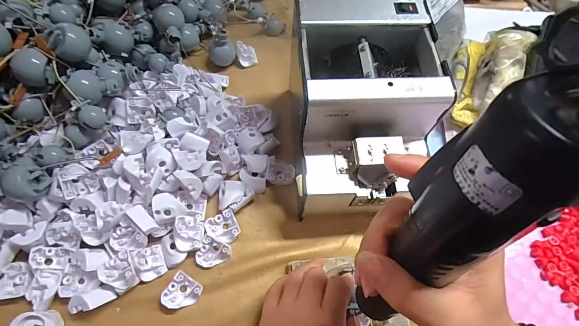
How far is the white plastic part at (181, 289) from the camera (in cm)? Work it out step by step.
Endpoints: (191, 277), (167, 309)
Physical span ≈ 3.8 cm
Apparent span = √((191 − 167)² + (309 − 277)²) = 40 px
Focal length ≈ 330 px
Depth = focal length × physical span / apparent span = 330 × 3.8 / 40 = 31.4 cm
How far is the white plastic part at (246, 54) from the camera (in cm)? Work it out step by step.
Endpoints: (239, 40), (247, 67)
Physical span ≈ 4.0 cm
Apparent span = √((247 − 239)² + (67 − 40)²) = 28 px
Depth = focal length × physical span / apparent span = 330 × 4.0 / 28 = 47.1 cm
